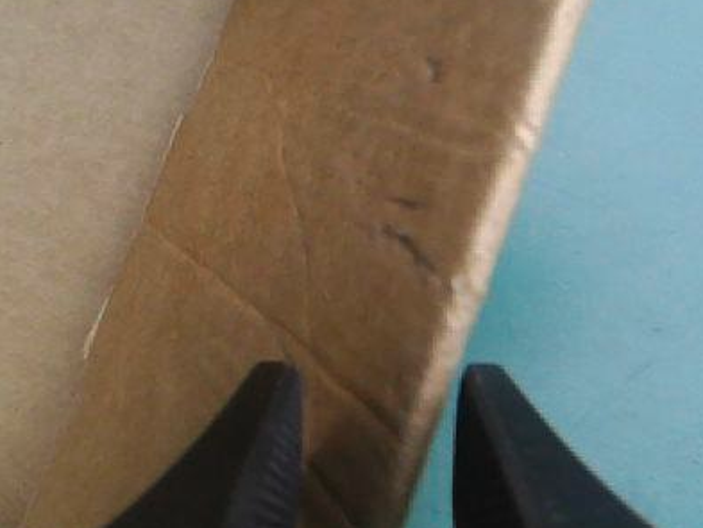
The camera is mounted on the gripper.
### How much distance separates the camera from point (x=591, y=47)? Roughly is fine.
Point (x=591, y=47) sits about 21 cm away.

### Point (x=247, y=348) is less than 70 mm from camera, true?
no

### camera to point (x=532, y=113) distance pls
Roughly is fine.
Approximately 11 cm.

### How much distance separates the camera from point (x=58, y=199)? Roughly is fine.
The camera is 21 cm from point (x=58, y=199).

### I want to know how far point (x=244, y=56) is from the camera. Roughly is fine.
It's roughly 19 cm from the lens.

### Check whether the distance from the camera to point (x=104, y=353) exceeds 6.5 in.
yes

